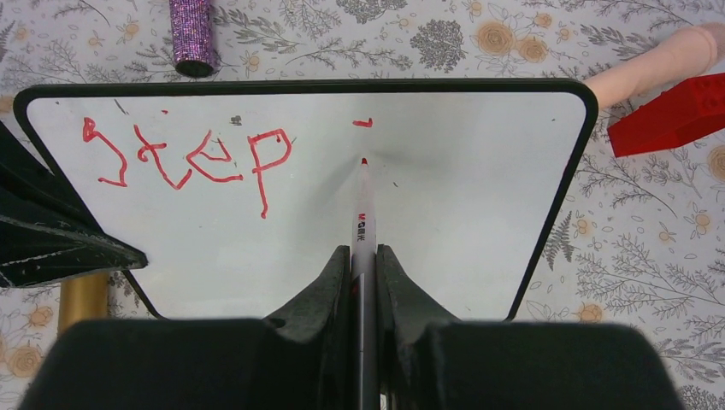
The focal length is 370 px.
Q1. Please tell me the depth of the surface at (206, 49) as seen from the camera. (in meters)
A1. 0.361 m.

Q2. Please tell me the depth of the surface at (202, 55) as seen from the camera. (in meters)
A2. 0.354 m.

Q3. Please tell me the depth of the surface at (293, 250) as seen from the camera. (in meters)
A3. 0.256 m.

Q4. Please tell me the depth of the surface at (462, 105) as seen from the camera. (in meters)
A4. 0.186 m.

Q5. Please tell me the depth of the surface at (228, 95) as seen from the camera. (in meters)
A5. 0.185 m.

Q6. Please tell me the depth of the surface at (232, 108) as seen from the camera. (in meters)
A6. 0.189 m.

